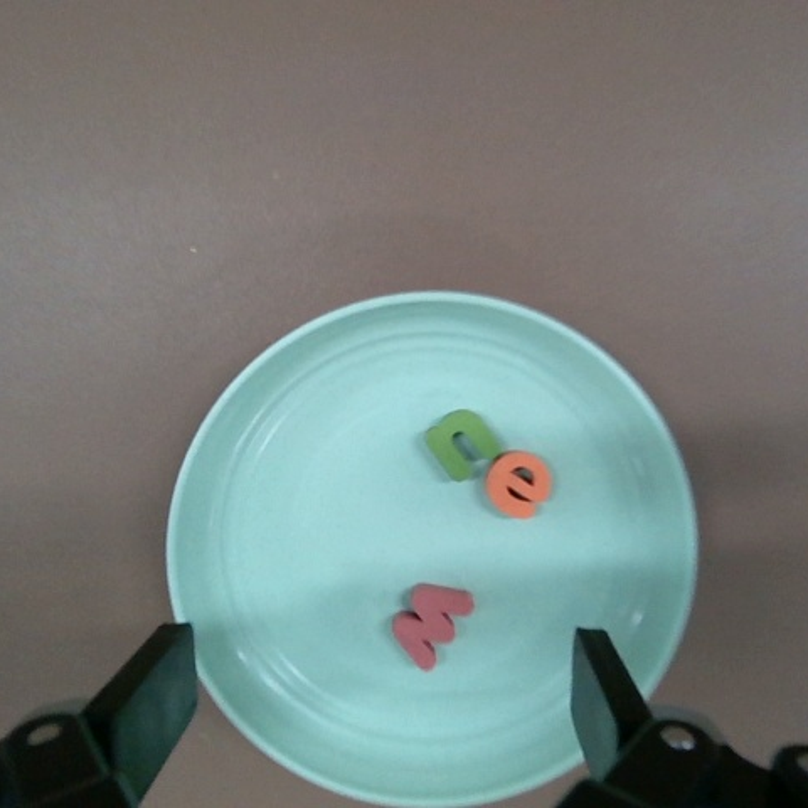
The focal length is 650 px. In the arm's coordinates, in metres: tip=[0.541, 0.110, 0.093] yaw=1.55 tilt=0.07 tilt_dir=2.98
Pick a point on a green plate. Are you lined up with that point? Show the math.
Green plate: at (276, 505)
Spot straight below the gripper: (400, 542)
Gap right in the picture ≈ -0.048 m
Gap up in the picture ≈ 0.016 m
Picture right, in the arm's axes = (cos(yaw), sin(yaw)) = (cos(1.55), sin(1.55)) = (0.021, 1.000)
Picture up, in the arm's axes = (-sin(yaw), cos(yaw)) = (-1.000, 0.021)
Move = gap right × picture right + gap up × picture up = -0.048 × (0.021, 1.000) + 0.016 × (-1.000, 0.021) = (-0.017, -0.048) m
Target = tip + move = (0.541, 0.110) + (-0.017, -0.048) = (0.524, 0.062) m
Distance to move = √((-0.017)² + (-0.048)²) = 0.051 m
Lined up (within 0.02 m)? 0.051 ≥ 0.02, so no
